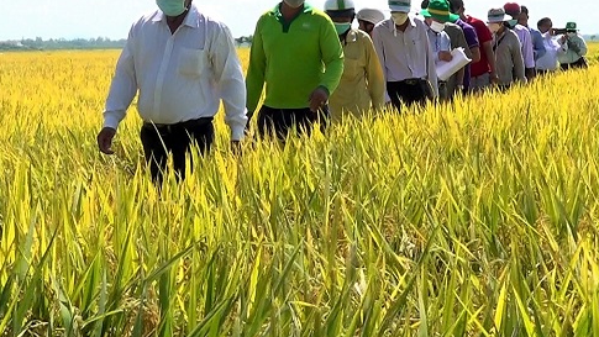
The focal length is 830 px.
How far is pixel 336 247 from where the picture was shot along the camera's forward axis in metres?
2.08

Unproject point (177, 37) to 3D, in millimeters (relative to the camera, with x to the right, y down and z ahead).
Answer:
(-580, -621, 3885)

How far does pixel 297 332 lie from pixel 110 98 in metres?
2.87

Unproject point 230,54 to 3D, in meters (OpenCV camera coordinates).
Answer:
(-0.34, -0.56, 4.02)

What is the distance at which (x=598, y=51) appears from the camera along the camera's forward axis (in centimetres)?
3959

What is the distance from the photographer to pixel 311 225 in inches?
96.9

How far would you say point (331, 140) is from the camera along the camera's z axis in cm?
410

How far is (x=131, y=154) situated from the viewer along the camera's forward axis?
18.8 ft

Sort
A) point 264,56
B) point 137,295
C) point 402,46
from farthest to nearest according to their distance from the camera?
point 402,46
point 264,56
point 137,295

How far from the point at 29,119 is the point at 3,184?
437 cm

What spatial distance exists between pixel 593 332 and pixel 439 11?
6256 mm

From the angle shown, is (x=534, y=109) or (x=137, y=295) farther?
(x=534, y=109)

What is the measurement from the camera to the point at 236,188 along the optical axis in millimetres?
3049

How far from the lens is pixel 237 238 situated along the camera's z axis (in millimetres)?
2090

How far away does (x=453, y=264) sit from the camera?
1690 mm

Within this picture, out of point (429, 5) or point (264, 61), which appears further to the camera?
point (429, 5)

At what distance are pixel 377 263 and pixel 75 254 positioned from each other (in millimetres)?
719

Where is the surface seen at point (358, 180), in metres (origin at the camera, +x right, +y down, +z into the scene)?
(0.21, 0.04, 2.94)

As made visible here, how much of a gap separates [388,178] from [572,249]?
1065mm

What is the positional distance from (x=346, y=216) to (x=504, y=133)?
213 centimetres

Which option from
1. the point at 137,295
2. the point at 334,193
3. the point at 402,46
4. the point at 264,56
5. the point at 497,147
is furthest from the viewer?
the point at 402,46

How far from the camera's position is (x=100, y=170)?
4.25m

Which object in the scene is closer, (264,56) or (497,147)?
(497,147)
